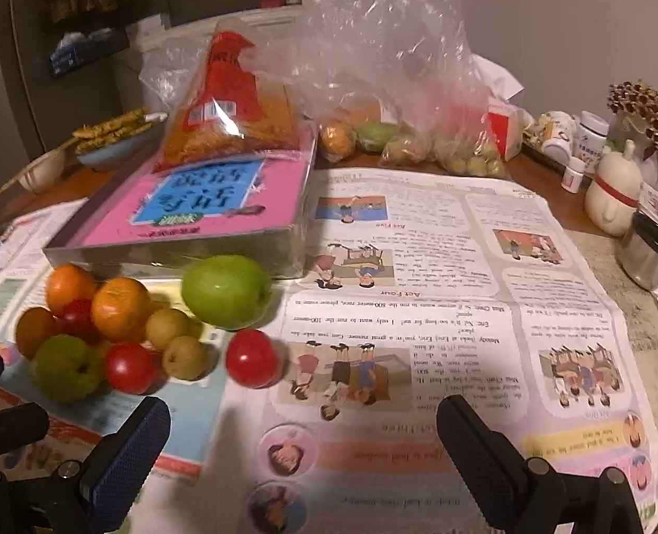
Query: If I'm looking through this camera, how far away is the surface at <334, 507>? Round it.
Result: That's 11 cm.
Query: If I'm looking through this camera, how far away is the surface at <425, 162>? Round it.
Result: That's 36 cm.
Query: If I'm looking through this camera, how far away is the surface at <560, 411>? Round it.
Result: That's 13 cm.
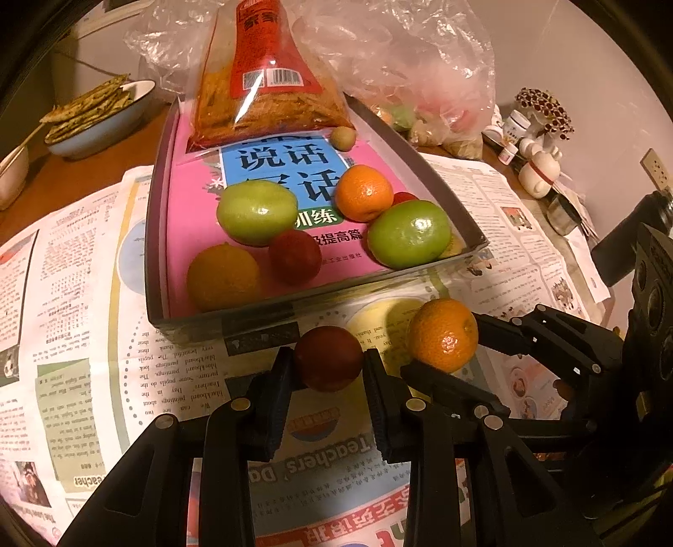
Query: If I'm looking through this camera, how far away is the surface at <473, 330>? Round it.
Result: That's 12 cm.
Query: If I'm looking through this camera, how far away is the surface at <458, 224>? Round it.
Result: That's 19 cm.
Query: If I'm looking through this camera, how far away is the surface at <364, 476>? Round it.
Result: That's 11 cm.
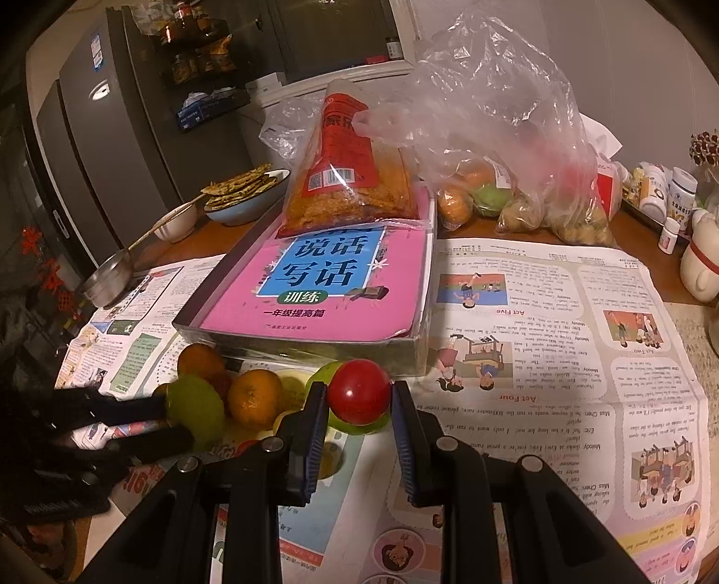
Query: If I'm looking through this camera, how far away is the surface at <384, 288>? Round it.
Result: That's 24 cm.
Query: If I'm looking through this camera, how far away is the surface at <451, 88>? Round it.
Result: That's 24 cm.
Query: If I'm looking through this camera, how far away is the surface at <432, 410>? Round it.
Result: That's 16 cm.
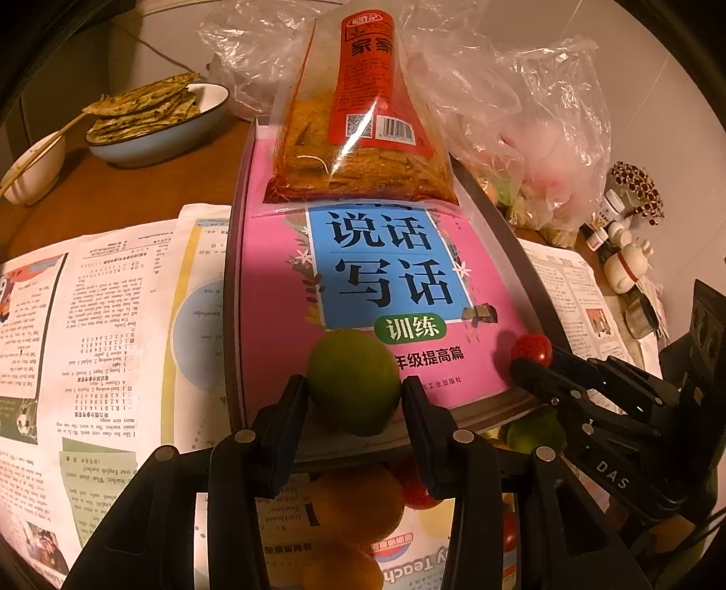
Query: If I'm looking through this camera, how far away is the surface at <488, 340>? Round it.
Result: That's 19 cm.
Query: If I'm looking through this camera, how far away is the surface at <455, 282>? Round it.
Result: That's 21 cm.
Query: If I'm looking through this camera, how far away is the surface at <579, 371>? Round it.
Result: That's 14 cm.
